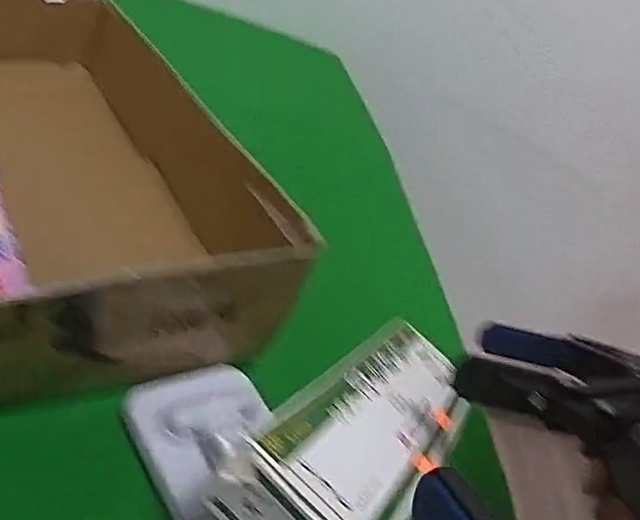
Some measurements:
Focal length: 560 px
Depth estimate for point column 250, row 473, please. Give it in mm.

Somewhere near 172 mm.

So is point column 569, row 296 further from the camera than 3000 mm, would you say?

No.

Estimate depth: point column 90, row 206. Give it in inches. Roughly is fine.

Maybe 13 in.

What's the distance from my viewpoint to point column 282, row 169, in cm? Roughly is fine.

Roughly 50 cm from the viewpoint.

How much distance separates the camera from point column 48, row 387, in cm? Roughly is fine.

About 21 cm.

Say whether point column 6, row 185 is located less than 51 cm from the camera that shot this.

Yes.

